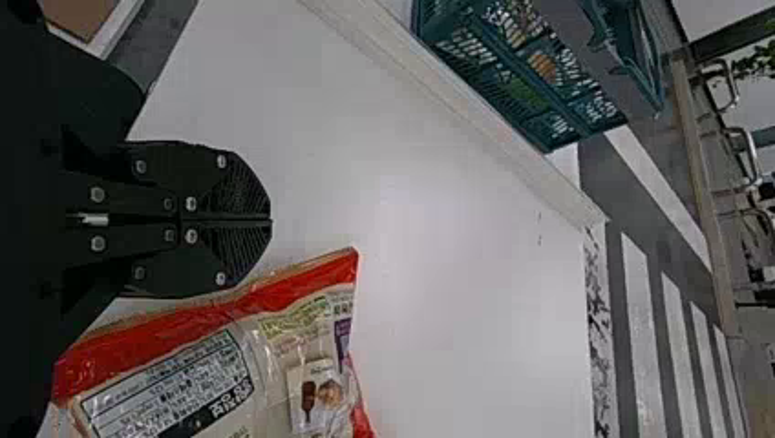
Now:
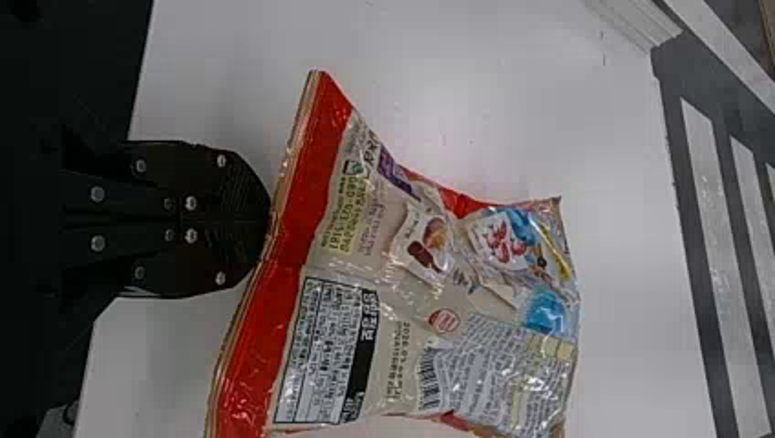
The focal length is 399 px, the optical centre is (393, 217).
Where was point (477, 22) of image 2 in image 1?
[423, 211]
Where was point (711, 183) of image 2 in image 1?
[643, 315]
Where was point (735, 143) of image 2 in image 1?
[665, 279]
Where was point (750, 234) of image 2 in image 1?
[674, 369]
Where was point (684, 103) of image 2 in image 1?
[624, 236]
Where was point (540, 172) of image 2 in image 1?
[459, 360]
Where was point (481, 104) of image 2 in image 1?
[412, 293]
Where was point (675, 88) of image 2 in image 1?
[617, 222]
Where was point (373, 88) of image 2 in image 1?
hidden
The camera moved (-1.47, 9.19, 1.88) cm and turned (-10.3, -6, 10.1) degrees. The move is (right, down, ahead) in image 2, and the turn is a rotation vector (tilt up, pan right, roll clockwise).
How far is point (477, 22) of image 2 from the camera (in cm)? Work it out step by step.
In image 1: (423, 211)
Lens distortion: small
With the camera's turn undone = (423, 211) rotated by (10.3, 6, -10.1) degrees = (458, 129)
Parallax in y = 129 − 22 = 107 px
Pixels from centre = 129 − 217 = -88 px
Depth = (focal length × move down − pixels from centre × move ahead) ÷ parallax = (399 × 9.19 − (-88) × 1.88) ÷ 107 = (3666.81 − (-165.44)) ÷ 107 = 3832.25 ÷ 107 = 35.8 cm
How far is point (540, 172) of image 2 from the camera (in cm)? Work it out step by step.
In image 1: (459, 360)
Lens distortion: small
With the camera's turn undone = (459, 360) rotated by (10.3, 6, -10.1) degrees = (516, 269)
Parallax in y = 269 − 172 = 97 px
Pixels from centre = 269 − 217 = 52 px
Depth = (focal length × move down − pixels from centre × move ahead) ÷ parallax = (399 × 9.19 − 52 × 1.88) ÷ 97 = (3666.81 − 97.76) ÷ 97 = 3569.05 ÷ 97 = 36.8 cm
